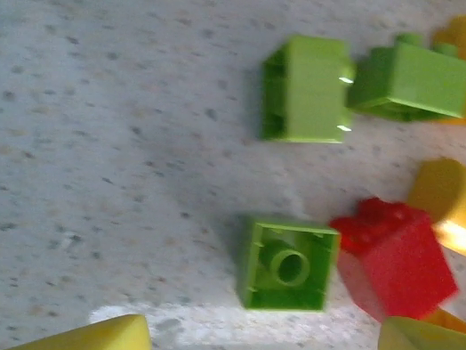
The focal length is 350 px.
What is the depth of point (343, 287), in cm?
15.7
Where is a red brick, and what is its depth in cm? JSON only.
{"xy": [397, 260], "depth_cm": 12.5}
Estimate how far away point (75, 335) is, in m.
0.077
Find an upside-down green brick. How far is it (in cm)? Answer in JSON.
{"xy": [288, 264], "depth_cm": 12.9}
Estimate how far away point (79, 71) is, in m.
0.118
